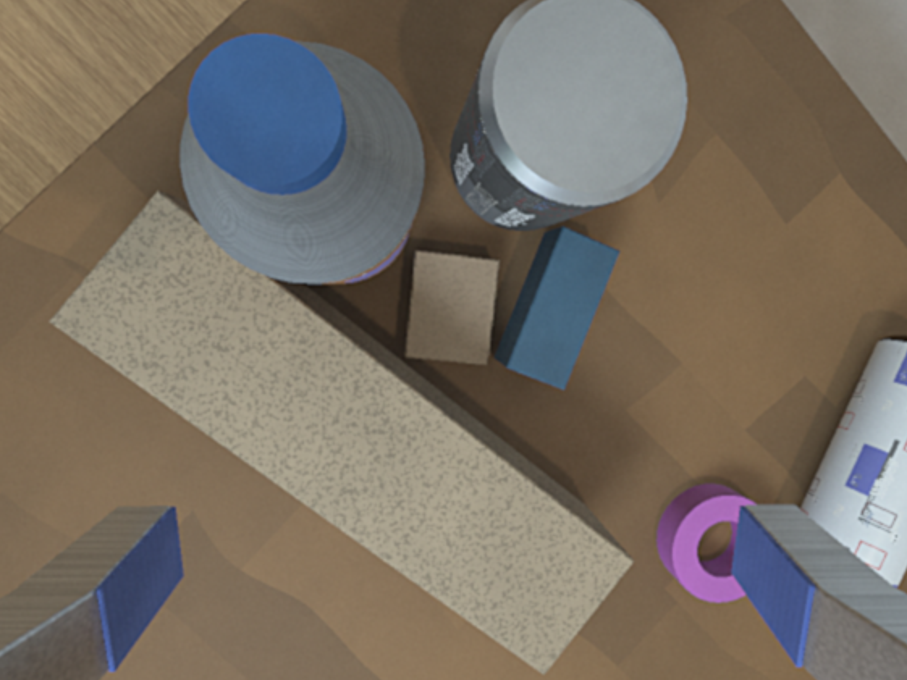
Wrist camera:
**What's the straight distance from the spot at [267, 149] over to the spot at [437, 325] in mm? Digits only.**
173

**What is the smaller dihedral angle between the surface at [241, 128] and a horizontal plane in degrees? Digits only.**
0

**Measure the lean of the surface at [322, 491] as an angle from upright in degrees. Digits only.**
90

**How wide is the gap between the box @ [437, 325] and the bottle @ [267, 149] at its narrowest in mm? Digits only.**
6

